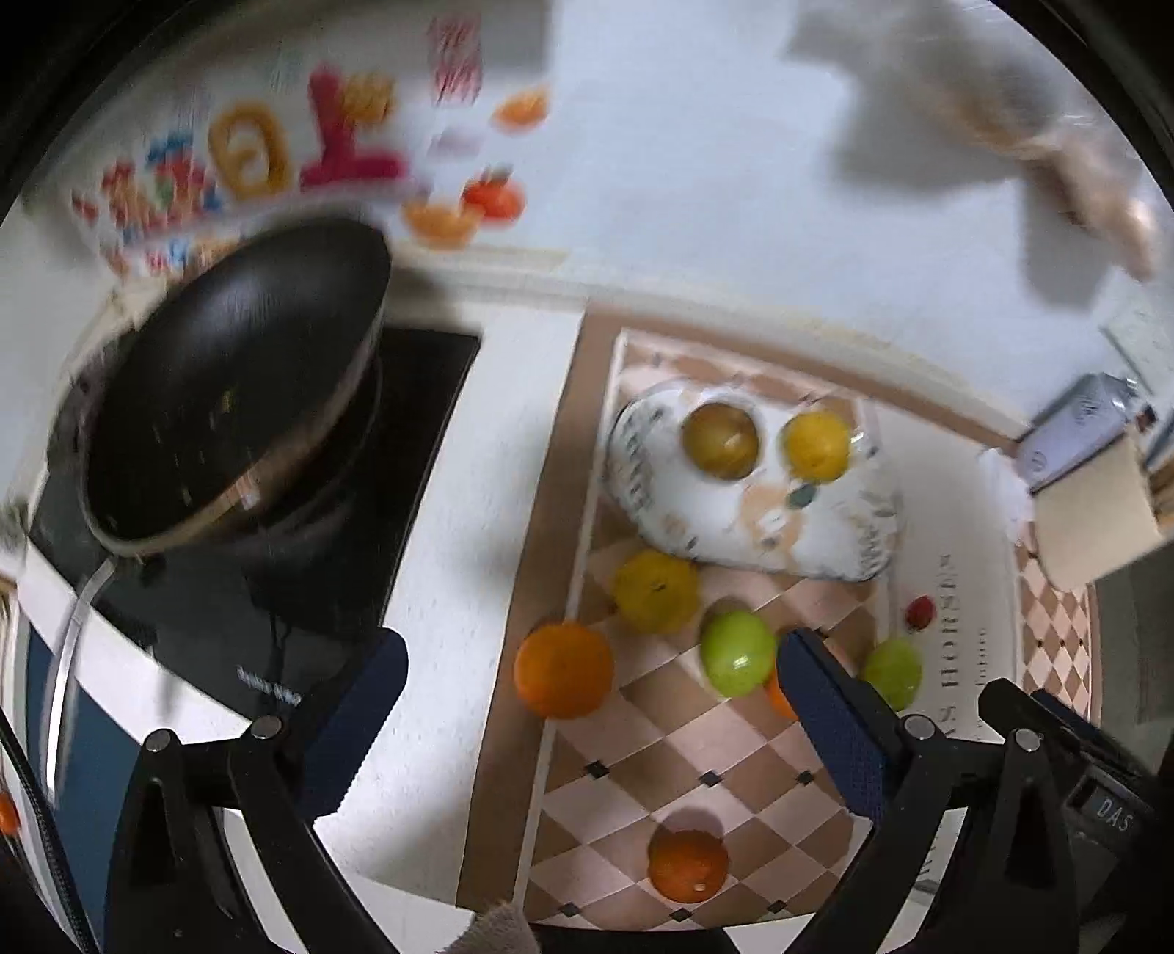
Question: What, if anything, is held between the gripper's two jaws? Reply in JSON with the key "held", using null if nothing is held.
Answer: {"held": null}

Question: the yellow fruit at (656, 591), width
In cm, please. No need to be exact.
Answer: 6 centimetres

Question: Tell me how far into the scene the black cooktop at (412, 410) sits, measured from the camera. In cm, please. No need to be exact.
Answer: 37 centimetres

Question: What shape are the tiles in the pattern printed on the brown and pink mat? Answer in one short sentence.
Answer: They are diamond-shaped.

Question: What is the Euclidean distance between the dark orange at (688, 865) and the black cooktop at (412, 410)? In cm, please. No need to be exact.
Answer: 41 centimetres

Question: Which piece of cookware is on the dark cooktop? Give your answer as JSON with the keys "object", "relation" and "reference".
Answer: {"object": "black pan", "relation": "on", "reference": "dark cooktop"}

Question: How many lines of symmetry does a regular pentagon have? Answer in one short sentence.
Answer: A regular pentagon has five lines of symmetry.

